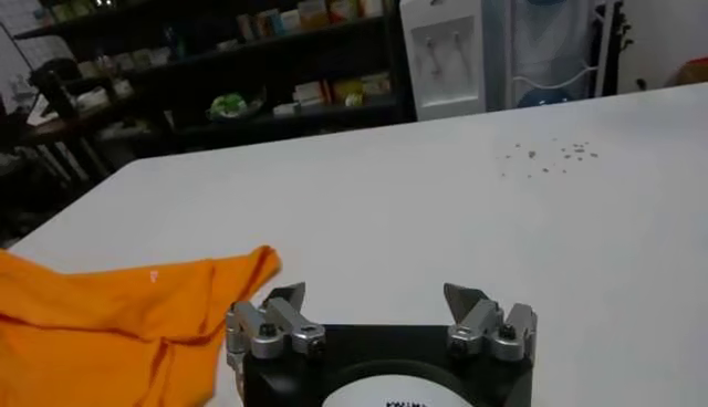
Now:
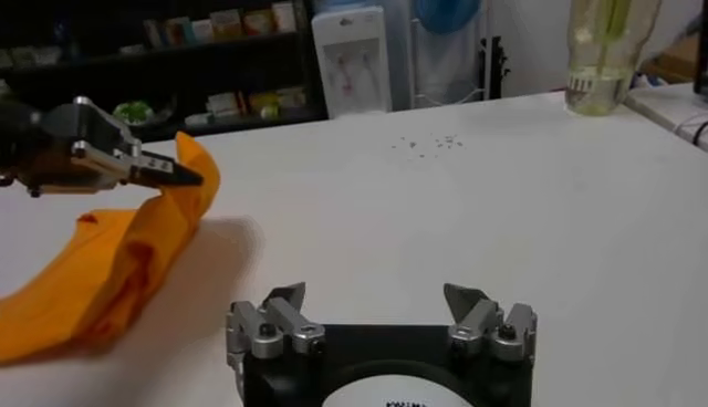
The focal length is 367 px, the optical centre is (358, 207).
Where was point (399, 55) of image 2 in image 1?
[495, 33]
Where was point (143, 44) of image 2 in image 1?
[236, 39]
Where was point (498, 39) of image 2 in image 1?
[620, 4]
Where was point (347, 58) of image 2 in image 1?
[437, 40]
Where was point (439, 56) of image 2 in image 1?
[542, 31]
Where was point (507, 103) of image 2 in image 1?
[651, 97]
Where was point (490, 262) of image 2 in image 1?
[660, 334]
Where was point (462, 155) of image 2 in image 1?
[598, 170]
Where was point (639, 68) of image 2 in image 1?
out of view
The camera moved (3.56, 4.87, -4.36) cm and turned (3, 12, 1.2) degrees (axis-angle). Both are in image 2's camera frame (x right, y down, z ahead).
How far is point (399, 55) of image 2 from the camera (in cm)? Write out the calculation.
In image 1: (495, 33)
Lens distortion: small
With the camera's turn undone = (495, 33) rotated by (-3, -12, -1.2) degrees = (407, 62)
Shift in x = 407 - 399 = 8 px, too small to triangulate
Estimated depth ≈ 182.8 cm
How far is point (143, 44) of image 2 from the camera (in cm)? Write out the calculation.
In image 1: (236, 39)
Lens distortion: small
With the camera's turn undone = (236, 39) rotated by (-3, -12, -1.2) degrees = (143, 50)
Shift in y = 50 - 44 = 6 px, too small to triangulate
Estimated depth ≈ 186.0 cm
